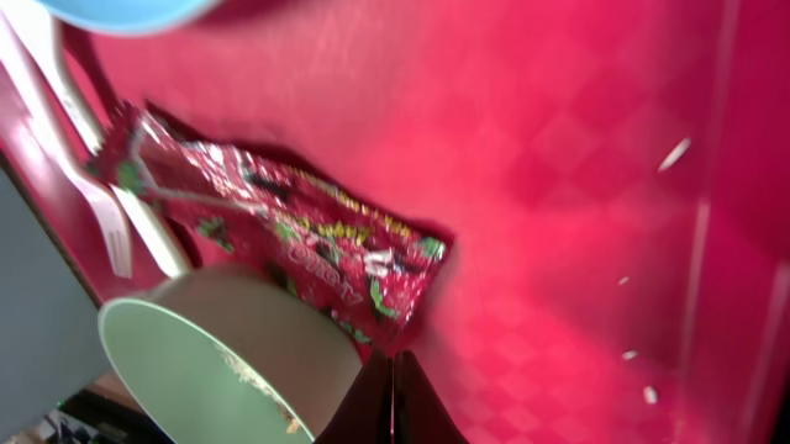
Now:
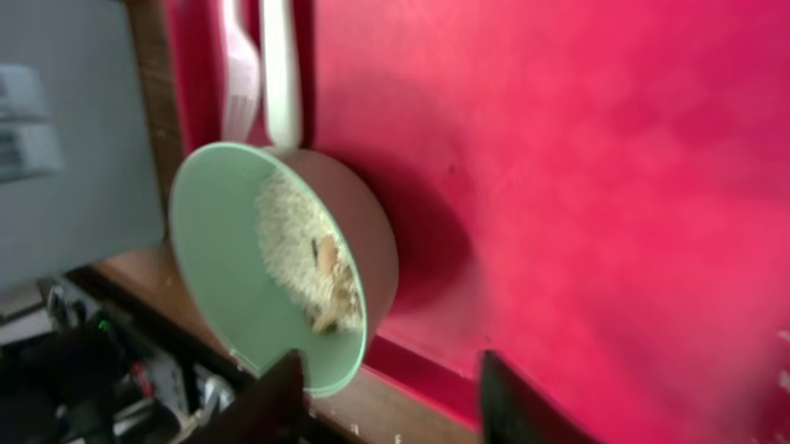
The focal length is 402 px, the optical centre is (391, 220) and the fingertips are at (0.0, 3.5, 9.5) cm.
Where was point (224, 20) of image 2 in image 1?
[68, 175]
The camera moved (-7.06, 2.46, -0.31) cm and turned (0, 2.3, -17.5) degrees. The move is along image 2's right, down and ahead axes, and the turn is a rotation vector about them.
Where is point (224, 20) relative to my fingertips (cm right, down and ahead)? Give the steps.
Match in image 1: (68, 175)
Lens distortion: small
Corrected for the turn = (68, 175) rotated by (0, -2.3, 17.5) degrees = (71, 73)
Disparity in x = 71 - 224 = -153 px
Pixels from centre = 71 - 391 = -320 px
Depth = (focal length · move right - pixels from centre · move ahead) / disparity = (402 · (-7.06) - (-320) · (-0.31)) / (-153) = (-2838.12 - 99.2) / (-153) = -2937.32 / (-153) = 19.2 cm
Right of the camera ≈ -8.1 cm
Down from the camera ≈ -9.7 cm
From the fingertips = (right, down, depth) - fingertips = (-8.1, -9.7, 19.2) - (0.0, 3.5, 9.5) = (-8.1, -13.2, 9.7) cm
Would closing now pinch that exact spot? no
